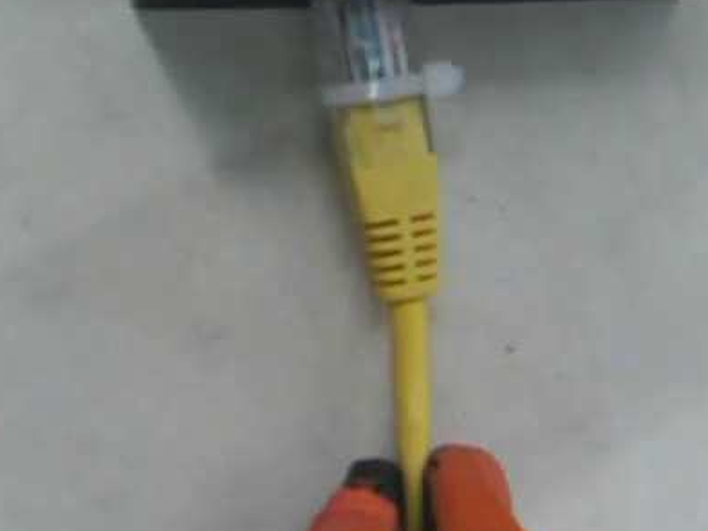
Please give distance of the plug at 369,37 from the surface at 139,418. Measure in centimetres. Tell me briefly. -> It's about 6.2cm.
Range to the surface at 614,284 in centimetres? Tell me briefly. -> Approximately 14.4cm.
Please report the distance between the lens and the surface at 358,463. Measure in centimetres. Tell me briefly. -> Close to 11.3cm.
quick q: the plug at 369,37 farther from cam than the surface at 600,112? Reply YES or NO. -> NO
Camera-to-surface at 139,418 range in centimetres? Tell me briefly. -> Depth: 12.7cm.
Could you work out the distance between the surface at 600,112 and the surface at 614,284 in centimetres? Tell me briefly. -> About 2.8cm.
So how far away from us is the surface at 622,125 in this picture in centimetres? Tell me briefly. -> That's 14.1cm.
